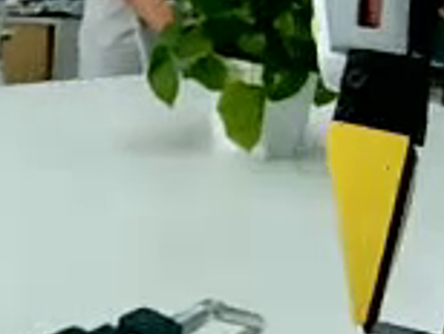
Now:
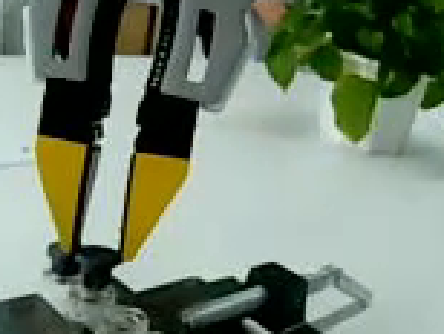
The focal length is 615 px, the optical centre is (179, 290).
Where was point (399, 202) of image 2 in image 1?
[295, 210]
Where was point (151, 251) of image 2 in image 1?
[32, 302]
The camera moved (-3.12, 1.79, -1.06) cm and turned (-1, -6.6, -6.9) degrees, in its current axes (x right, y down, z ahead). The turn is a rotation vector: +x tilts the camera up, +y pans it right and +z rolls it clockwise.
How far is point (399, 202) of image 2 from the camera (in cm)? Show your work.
Match in image 1: (295, 210)
Lens distortion: too large to triangulate
Estimated depth ≈ 62.1 cm
